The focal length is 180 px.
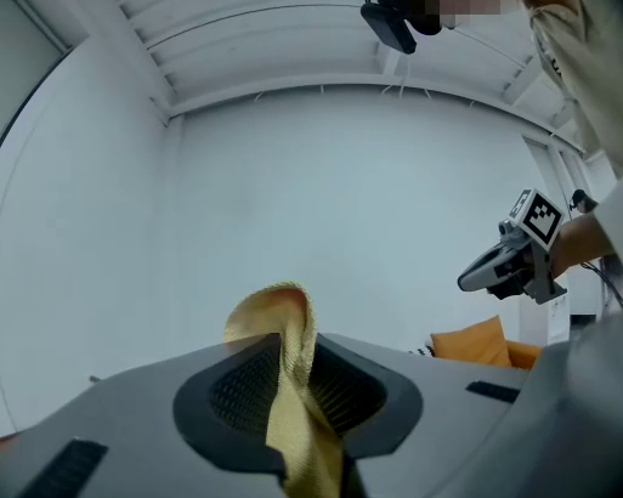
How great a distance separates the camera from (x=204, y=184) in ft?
3.702

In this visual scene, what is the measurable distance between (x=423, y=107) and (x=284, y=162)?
144.6 cm

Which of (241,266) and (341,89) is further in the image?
(341,89)

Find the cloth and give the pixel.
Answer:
[295,416]

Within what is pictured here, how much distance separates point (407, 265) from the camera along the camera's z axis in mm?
1113

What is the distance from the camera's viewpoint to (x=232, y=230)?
1088mm

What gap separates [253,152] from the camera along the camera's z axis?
3.883 ft

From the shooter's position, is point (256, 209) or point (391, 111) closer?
point (256, 209)

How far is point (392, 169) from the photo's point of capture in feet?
3.968

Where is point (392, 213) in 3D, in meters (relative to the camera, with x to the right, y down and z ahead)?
(0.539, -0.231, 1.159)

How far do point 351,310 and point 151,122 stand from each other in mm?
2015

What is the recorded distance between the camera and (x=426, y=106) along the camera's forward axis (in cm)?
132.9

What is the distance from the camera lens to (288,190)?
1148 mm

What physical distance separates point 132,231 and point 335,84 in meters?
1.992

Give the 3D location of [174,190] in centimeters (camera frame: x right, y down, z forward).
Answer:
(-101.0, -43.3, 109.9)

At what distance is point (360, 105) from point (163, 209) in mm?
1780

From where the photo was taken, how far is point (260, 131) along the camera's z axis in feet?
3.985
